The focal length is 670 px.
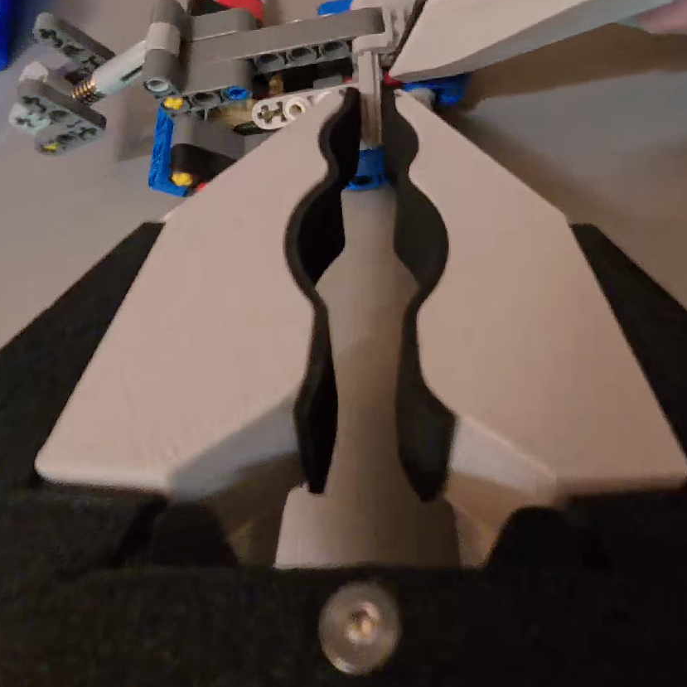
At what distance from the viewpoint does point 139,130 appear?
19.7cm

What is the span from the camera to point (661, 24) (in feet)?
0.37

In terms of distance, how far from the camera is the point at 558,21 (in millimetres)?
109

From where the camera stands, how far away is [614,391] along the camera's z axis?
7.6 centimetres

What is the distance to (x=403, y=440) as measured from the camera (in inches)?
3.35

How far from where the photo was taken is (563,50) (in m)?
0.16
